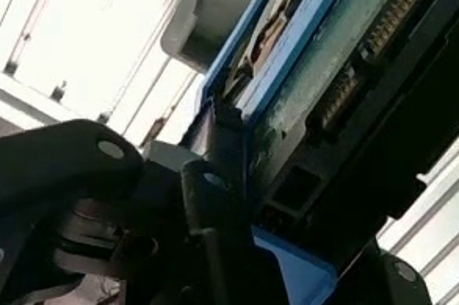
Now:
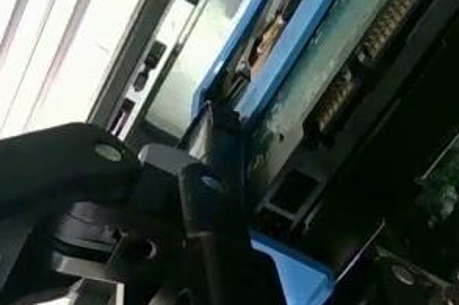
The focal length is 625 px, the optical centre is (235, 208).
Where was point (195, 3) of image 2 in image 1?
out of view
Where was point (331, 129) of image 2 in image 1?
moved
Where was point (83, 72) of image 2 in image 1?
out of view
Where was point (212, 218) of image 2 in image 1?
on the gripper
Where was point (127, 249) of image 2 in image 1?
on the gripper
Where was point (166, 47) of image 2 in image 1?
out of view
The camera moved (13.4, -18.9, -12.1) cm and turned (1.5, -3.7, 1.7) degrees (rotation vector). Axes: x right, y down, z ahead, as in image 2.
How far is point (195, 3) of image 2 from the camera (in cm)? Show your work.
Same point in image 1: out of view, so can't triangulate
Depth by eye ~ 28.7 cm
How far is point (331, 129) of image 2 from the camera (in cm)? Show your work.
Same point in image 1: it moved, so can't triangulate
Depth by eye ~ 12.3 cm
